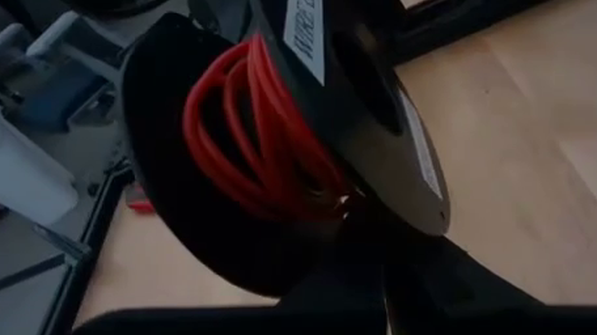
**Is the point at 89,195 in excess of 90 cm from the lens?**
yep

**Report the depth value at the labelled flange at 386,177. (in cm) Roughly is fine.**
8 cm

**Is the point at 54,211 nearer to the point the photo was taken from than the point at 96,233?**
nope

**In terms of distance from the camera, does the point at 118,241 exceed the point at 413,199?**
yep

